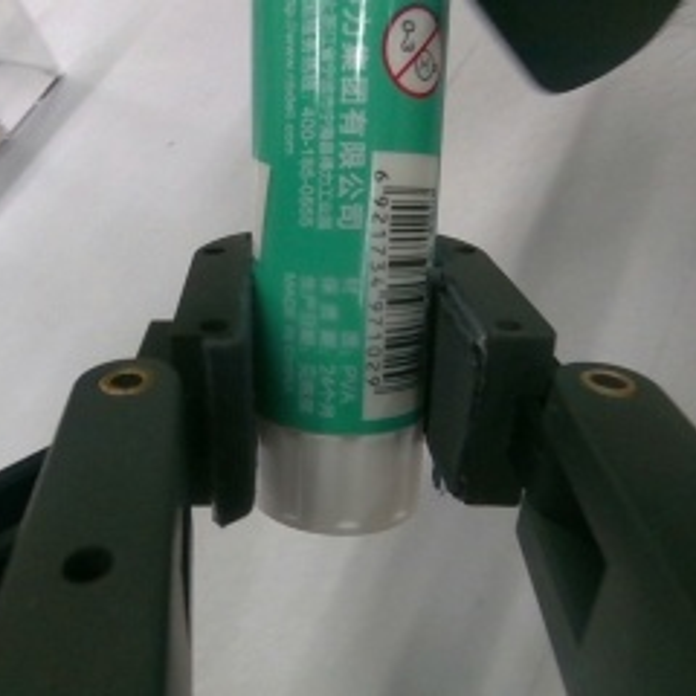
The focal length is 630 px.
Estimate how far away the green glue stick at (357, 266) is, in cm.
9.2
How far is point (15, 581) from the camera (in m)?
0.048
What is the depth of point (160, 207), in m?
0.224
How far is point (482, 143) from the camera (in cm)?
20.8
